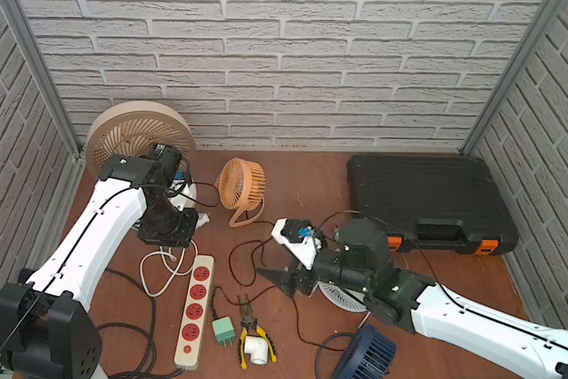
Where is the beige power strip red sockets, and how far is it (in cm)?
(188, 349), 83.3 cm
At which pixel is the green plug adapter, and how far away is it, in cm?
(223, 328), 87.0 cm
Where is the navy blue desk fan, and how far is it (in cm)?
(364, 366), 71.8 cm
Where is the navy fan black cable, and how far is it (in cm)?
(336, 334), 87.9 cm
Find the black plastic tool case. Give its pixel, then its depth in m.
(443, 203), 1.002 m
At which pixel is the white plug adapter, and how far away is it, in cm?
(257, 346), 83.5 cm
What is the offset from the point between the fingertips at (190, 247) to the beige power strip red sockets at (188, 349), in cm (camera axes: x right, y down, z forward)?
-0.5, 20.9, 1.3
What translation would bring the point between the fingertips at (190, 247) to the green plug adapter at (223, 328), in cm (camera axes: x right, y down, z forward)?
6.2, 17.8, 5.0
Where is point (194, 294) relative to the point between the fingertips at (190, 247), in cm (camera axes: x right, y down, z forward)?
-0.3, 11.7, 8.8
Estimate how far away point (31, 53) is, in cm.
98.6
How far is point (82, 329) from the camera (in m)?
0.452
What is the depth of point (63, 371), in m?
0.452
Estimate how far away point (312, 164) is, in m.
1.196
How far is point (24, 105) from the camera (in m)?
1.002
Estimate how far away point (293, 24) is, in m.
0.967
